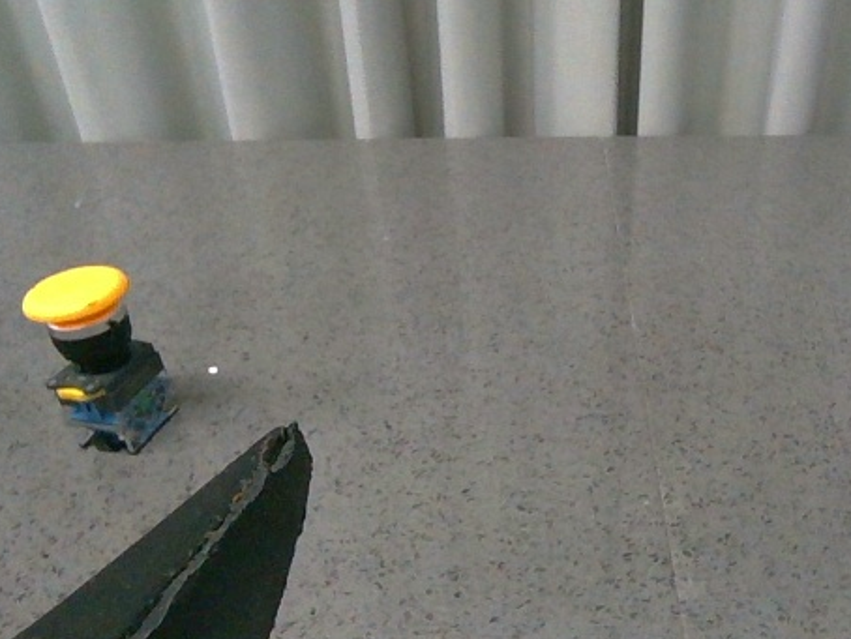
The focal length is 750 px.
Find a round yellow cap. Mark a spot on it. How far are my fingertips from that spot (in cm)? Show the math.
Where the fingertips would meet: pixel (585, 444), depth ~ 10.0 cm
Round yellow cap: pixel (83, 295), depth ~ 30.8 cm
Ahead = object depth - fingertip depth = 30.8 - 10.0 = 20.8 cm
Right of the fingertips ~ -19.2 cm
Down from the fingertips ~ -1.5 cm
Straight-line distance = sqrt(ahead**2 + right**2 + down**2) = sqrt(20.8**2 + (-19.2)**2 + (-1.5)**2) = 28.3 cm
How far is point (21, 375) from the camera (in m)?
0.383
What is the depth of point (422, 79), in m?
0.712
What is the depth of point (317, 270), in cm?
47.5
